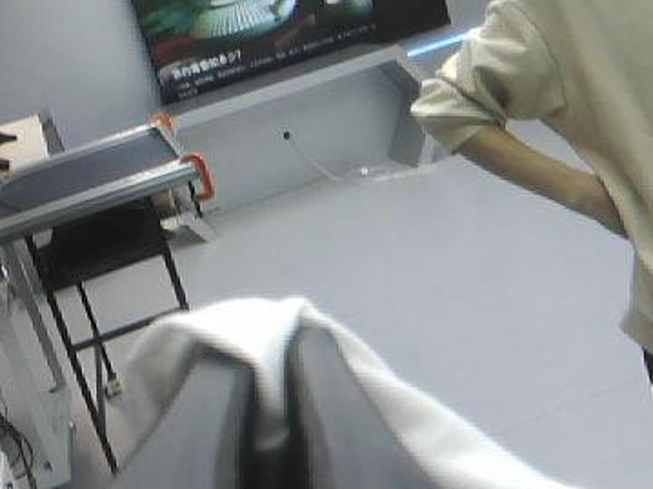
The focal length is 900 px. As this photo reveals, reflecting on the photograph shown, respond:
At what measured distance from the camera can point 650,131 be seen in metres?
0.924

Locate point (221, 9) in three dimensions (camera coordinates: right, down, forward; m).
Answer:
(-0.610, -1.364, 5.098)

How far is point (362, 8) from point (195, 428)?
5.319m

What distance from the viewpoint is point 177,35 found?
16.697ft

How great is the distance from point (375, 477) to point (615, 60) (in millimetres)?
905

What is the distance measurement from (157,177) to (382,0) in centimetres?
320.2

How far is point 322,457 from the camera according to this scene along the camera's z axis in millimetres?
86

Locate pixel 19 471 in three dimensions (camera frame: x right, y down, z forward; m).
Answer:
(-0.767, 0.565, 2.280)

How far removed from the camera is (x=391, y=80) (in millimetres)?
5076

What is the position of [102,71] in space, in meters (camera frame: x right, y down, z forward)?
(-1.294, -0.998, 5.071)

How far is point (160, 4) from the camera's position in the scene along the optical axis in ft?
16.533

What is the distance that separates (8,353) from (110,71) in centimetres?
281.5

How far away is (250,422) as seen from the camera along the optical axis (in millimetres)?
97

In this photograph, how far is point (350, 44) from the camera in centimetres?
524.3

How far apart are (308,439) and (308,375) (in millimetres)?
12

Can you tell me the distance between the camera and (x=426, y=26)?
17.356ft

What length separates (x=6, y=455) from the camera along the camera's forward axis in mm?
2190
